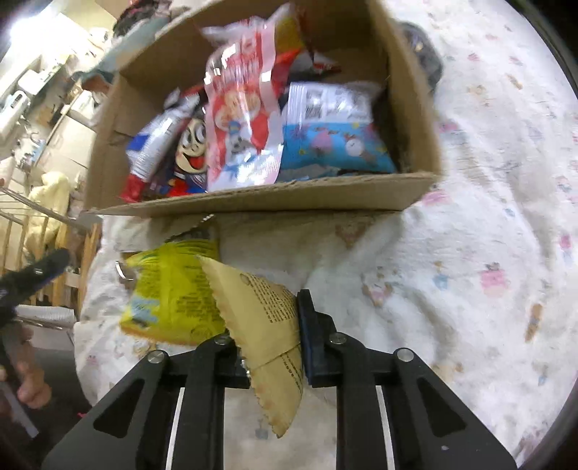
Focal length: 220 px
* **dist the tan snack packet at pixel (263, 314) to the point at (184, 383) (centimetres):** 4.2
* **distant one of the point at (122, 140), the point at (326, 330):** point at (122, 140)
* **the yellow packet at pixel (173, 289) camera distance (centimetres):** 13.6
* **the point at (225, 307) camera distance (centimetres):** 6.8
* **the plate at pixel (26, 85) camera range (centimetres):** no plate in view
